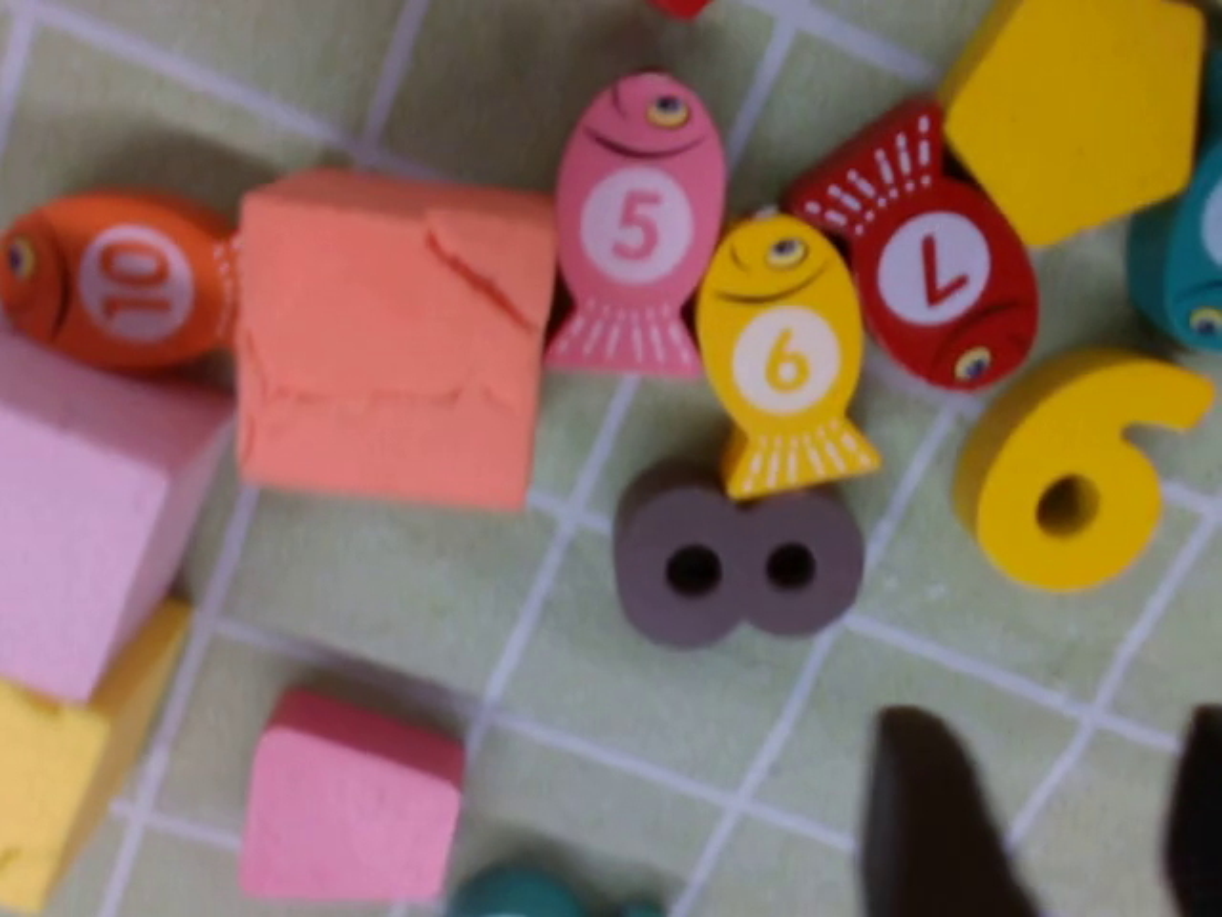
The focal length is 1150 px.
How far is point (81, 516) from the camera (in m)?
0.153
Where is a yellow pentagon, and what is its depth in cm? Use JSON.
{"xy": [1079, 106], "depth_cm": 15.8}
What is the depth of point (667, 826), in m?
0.210
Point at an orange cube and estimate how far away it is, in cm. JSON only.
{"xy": [384, 335], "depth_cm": 14.1}
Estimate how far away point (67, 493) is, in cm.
15.2
